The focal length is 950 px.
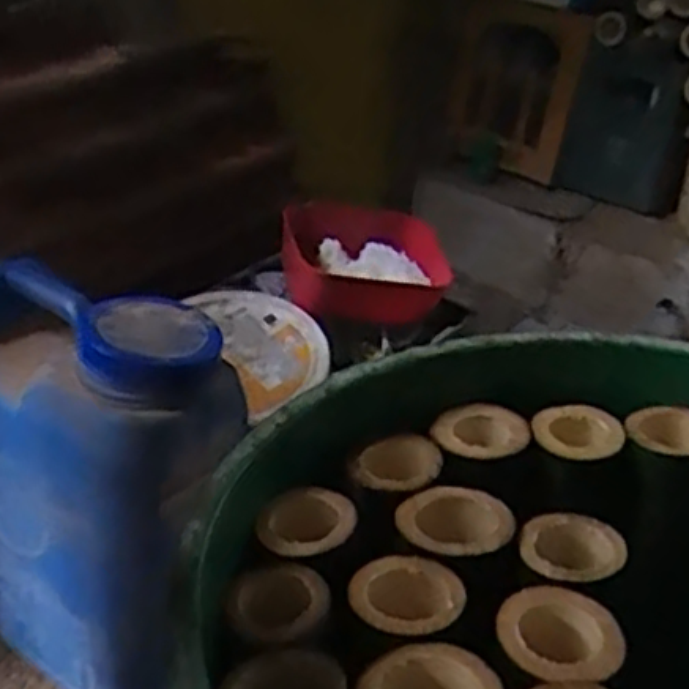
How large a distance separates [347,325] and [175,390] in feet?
1.386

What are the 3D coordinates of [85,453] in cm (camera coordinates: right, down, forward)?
(-22.3, 9.4, 81.3)

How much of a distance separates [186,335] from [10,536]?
30.1 cm

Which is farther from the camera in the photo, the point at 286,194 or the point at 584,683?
the point at 286,194

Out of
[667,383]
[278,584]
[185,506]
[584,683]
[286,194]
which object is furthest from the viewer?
[286,194]

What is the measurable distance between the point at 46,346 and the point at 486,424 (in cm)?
46.3

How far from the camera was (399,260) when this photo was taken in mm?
1255

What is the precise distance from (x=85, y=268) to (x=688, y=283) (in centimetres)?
138.6

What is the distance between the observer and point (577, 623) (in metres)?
0.498

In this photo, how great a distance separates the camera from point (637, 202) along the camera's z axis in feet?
7.300

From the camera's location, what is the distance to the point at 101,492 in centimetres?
81.4

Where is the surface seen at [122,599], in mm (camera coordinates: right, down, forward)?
(-200, 230, 844)

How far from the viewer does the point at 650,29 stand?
2419 millimetres

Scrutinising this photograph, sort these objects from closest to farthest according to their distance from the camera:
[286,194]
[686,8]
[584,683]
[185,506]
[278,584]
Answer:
[584,683] < [278,584] < [185,506] < [286,194] < [686,8]

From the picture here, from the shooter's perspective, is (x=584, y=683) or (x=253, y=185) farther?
(x=253, y=185)

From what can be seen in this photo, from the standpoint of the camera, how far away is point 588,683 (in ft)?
1.470

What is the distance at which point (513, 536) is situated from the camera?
1.763 feet

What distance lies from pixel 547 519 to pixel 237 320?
25.49 inches

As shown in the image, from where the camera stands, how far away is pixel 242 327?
113.7 centimetres

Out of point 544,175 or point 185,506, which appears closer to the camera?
point 185,506

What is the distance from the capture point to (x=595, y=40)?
2431mm

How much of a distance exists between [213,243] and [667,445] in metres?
0.863

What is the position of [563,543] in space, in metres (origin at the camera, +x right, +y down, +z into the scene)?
(0.126, 0.115, 0.550)
